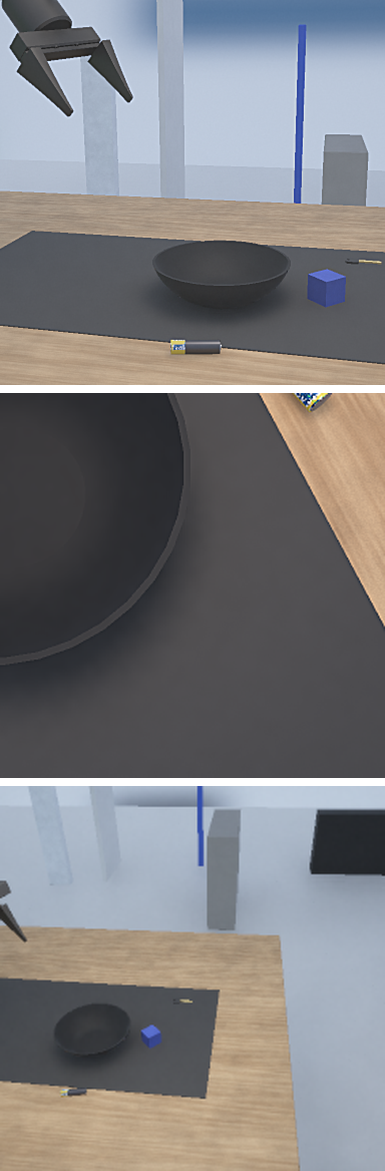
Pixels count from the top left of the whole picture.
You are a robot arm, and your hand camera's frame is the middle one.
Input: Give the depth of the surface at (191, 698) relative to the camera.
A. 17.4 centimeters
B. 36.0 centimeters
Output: B. 36.0 centimeters
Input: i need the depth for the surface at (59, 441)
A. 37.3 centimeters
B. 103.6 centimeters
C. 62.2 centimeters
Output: A. 37.3 centimeters
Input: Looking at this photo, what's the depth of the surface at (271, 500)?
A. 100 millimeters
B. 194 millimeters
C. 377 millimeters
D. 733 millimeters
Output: C. 377 millimeters
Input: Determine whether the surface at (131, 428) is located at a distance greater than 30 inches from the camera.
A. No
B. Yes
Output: A. No
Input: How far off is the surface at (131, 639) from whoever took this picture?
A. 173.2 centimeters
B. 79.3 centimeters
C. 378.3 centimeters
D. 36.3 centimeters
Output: D. 36.3 centimeters
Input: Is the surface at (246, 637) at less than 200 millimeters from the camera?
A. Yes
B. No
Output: B. No
